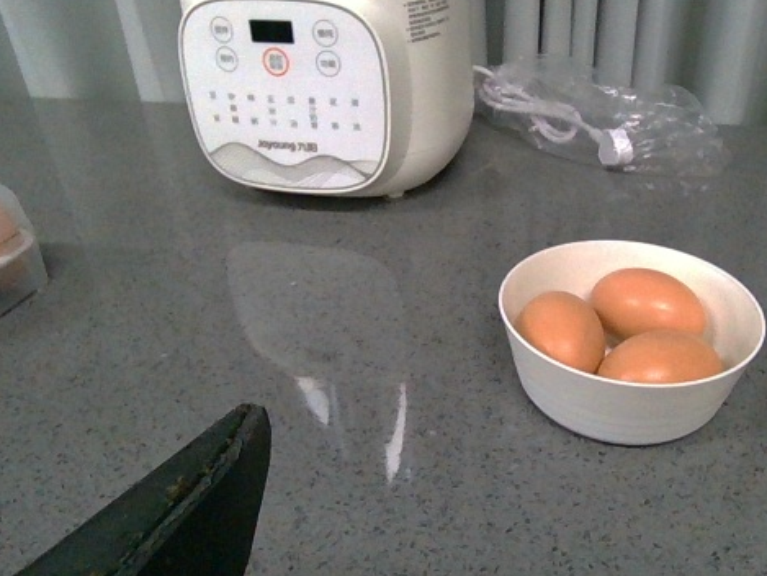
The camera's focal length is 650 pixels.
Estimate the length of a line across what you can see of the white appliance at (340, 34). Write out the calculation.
Real size ≈ 20.2 cm
Edges: (178, 37), (467, 33)
Size in the image = √((467 - 178)² + (37 - 33)²) = 289 px
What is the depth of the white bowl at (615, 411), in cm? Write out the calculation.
Real size ≈ 10.6 cm
Edges: (511, 342), (762, 342)
Size in the image = 762 - 511 = 251 px
Depth = focal length · real size / size in the image = 650 · 10.6 / 251 = 27.5 cm
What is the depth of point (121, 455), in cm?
28.1
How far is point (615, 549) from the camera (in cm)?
23.9
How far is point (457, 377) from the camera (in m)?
0.325
